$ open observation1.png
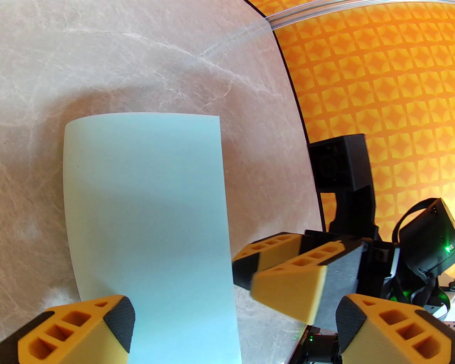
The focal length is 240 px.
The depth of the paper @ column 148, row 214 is 10.4 cm.
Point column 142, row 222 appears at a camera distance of 10.2 cm.
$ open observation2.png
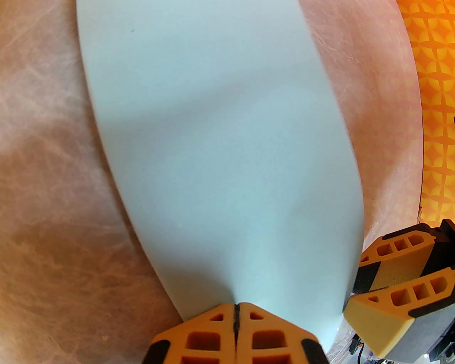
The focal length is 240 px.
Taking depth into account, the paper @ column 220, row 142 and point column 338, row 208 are 8.9 cm apart.
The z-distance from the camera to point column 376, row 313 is 8.1 cm.
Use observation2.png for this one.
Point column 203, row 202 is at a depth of 7.5 cm.
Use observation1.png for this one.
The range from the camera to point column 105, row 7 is 13.1 cm.
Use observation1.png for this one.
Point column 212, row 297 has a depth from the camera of 12.1 cm.
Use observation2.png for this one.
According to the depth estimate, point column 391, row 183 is 20.1 cm from the camera.
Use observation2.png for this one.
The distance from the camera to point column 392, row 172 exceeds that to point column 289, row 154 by 10.3 cm.
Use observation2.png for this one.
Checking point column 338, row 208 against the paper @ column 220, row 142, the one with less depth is the paper @ column 220, row 142.
